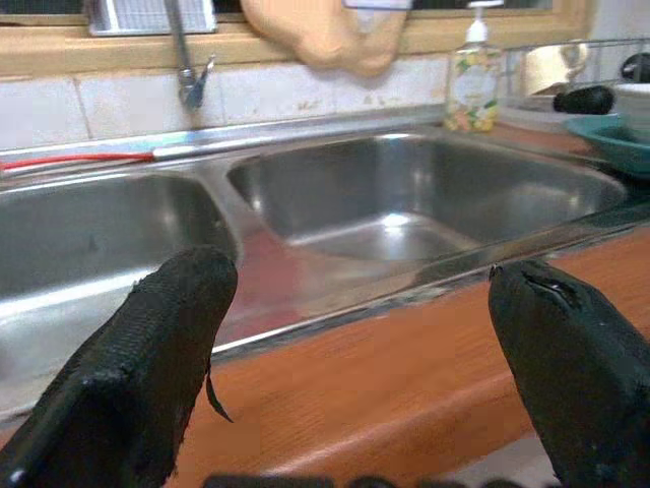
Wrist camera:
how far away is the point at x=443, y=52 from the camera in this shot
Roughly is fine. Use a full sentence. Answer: The z-distance from the camera to the point at x=443, y=52 is 0.71 m.
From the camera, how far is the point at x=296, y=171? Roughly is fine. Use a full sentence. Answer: From the lens, the point at x=296, y=171 is about 0.57 m away.
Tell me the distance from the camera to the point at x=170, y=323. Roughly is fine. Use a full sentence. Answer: Seen from the camera, the point at x=170, y=323 lies at a depth of 0.07 m.
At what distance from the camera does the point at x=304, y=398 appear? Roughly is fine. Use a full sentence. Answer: From where the picture was taken, the point at x=304, y=398 is about 0.15 m away.
